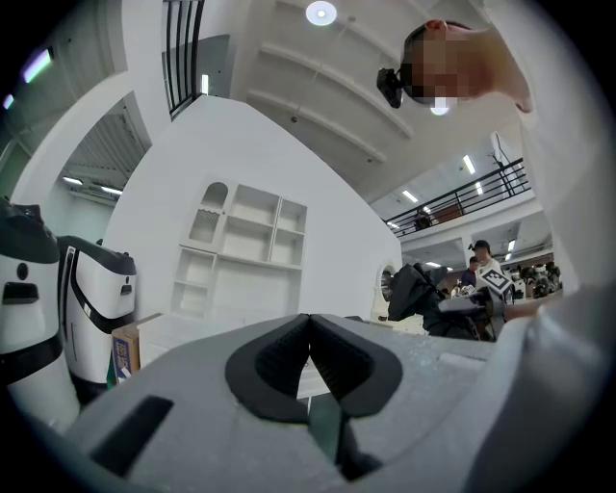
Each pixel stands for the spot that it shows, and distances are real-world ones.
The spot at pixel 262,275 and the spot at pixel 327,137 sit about five hundred forty-seven centimetres from each other.
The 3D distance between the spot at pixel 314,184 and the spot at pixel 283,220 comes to seventy-four centimetres.
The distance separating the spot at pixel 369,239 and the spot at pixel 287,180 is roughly one hundred forty-five centimetres.
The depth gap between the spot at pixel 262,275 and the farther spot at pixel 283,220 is twenty-three centimetres.
